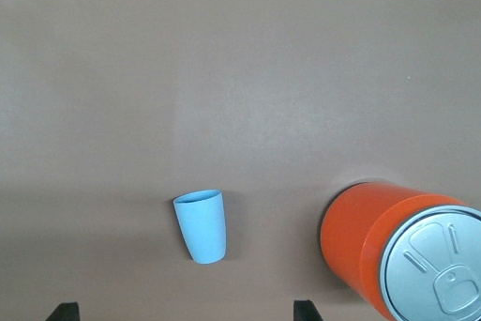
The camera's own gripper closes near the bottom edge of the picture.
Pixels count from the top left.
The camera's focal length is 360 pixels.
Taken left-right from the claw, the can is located 261 millimetres right.
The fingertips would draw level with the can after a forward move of 251 millimetres.
